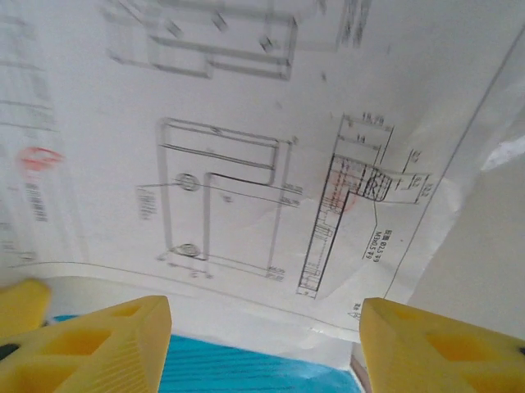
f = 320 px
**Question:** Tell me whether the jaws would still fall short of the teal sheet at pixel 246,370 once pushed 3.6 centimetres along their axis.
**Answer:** yep

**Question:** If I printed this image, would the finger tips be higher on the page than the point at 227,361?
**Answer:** yep

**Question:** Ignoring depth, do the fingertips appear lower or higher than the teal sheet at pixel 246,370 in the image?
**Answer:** higher

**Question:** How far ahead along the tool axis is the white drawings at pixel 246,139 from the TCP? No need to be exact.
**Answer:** 5 centimetres

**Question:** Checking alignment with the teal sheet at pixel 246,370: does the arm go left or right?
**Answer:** left

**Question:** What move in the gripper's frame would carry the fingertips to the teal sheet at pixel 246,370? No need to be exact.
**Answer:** left 1 centimetre, down 13 centimetres, forward 7 centimetres

